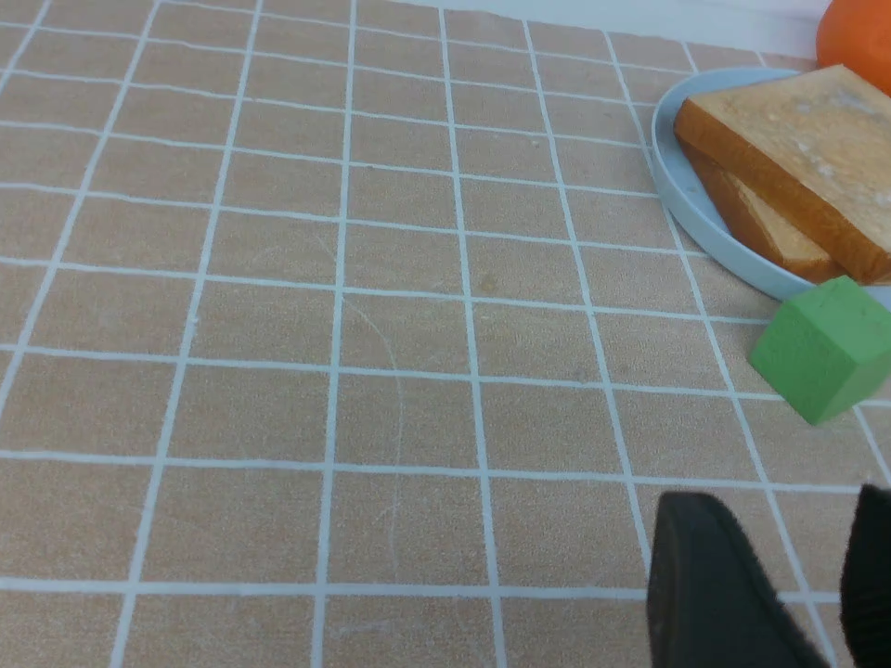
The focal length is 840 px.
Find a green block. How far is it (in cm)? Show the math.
Pixel: (830, 347)
Opposite edges: (785, 400), (871, 297)
Size in pixels = sqrt((871 - 785)^2 + (400 - 297)^2) = 134 px
Physical size ≈ 4.8 cm
Depth = focal length * physical size / size in pixels = 840 * 4.8 / 134 = 30.1 cm
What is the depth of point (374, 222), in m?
0.338
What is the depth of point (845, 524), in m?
0.275
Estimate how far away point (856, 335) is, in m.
0.290
